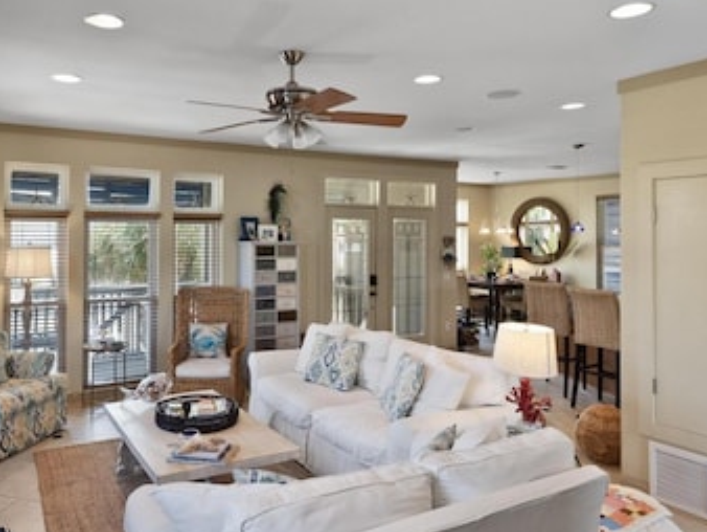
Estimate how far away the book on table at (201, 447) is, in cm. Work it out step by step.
Edge pixels: (173, 450), (232, 448)
Physical size ≈ 31.8 cm
Apparent size = sqrt((232 - 173)^2 + (450 - 448)^2) = 59 px
Focal length ≈ 570 px
Distance = focal length * physical size / apparent size = 570 * 31.8 / 59 = 307.2 cm
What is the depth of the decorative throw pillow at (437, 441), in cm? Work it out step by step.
Edge pixels: (409, 452), (459, 433)
Physical size ≈ 22.1 cm
Apparent size = sqrt((459 - 409)^2 + (452 - 433)^2) = 53 px
Distance = focal length * physical size / apparent size = 570 * 22.1 / 53 = 237.7 cm
